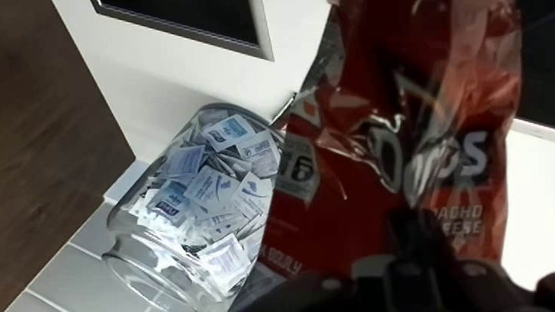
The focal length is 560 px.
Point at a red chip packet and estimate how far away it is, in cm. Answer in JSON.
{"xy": [404, 109], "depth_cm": 15.4}
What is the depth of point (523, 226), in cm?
66.4
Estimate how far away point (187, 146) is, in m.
0.771
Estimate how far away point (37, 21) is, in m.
0.807
